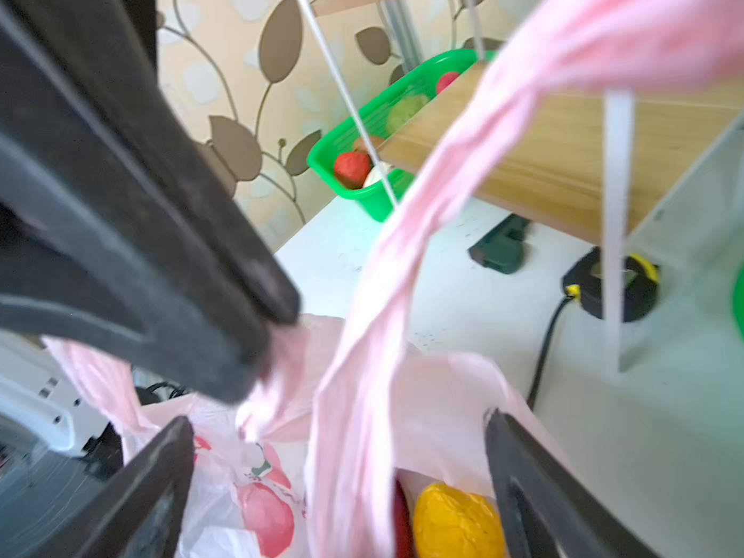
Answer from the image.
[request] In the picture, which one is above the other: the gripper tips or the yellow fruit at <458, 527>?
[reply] The gripper tips appear above the yellow fruit at <458, 527> in the picture.
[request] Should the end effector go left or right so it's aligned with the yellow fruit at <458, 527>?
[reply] Going by the photo, right.
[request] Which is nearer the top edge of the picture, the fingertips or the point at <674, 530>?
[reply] The fingertips are nearer the top of the picture than the point at <674, 530>.
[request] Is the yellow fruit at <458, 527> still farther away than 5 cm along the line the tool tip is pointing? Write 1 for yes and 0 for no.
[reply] 1
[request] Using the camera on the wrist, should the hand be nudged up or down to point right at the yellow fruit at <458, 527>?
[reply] Go down to aim at the yellow fruit at <458, 527>.
